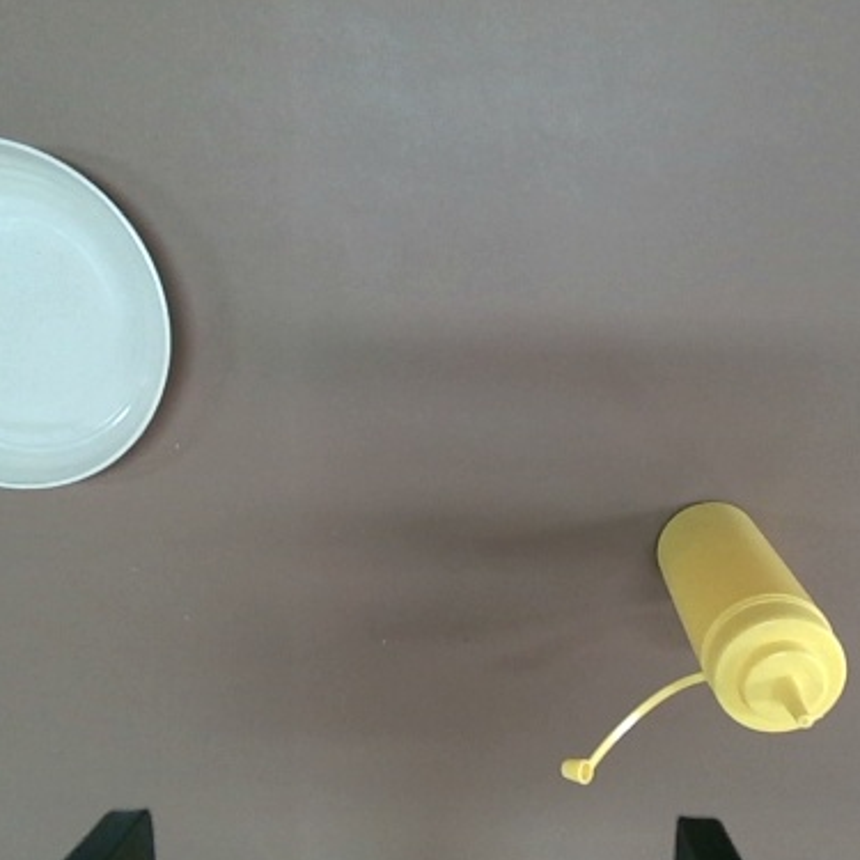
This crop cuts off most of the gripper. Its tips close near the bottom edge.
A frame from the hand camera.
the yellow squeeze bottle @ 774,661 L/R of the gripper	right
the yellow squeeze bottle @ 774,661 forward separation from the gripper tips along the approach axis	9 inches
